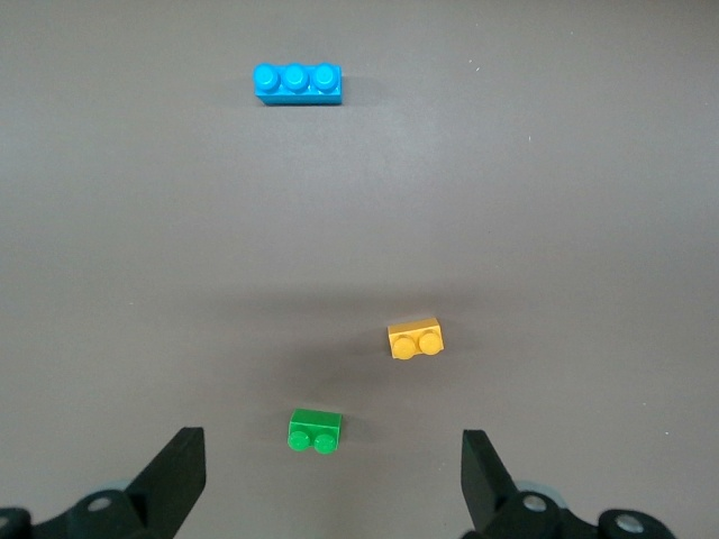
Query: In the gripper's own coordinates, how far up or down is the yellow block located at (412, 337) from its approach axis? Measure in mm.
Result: The up/down offset of the yellow block located at (412, 337) from the tool axis, in the end effector's frame, is 42 millimeters down.
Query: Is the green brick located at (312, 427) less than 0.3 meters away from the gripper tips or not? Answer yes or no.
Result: no
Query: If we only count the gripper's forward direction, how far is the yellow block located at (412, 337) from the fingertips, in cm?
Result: Roughly 34.4 centimeters ahead of the tips.
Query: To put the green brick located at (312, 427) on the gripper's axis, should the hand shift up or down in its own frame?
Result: For pointing at the green brick located at (312, 427), the required vertical shift in the end effector's frame is down.
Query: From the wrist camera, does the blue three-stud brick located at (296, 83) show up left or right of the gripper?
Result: The answer is left.
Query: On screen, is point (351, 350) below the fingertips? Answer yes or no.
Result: No.
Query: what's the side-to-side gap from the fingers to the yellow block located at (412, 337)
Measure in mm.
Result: 68 millimeters to the right, roughly.
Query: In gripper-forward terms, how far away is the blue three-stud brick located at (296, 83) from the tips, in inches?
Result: That'd be 12.6 inches.
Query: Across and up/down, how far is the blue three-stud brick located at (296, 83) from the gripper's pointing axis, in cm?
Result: Shift 6.2 centimeters to the left and 23.9 centimeters up.
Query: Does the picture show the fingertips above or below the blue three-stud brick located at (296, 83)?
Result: In the picture, the fingertips are below the blue three-stud brick located at (296, 83).
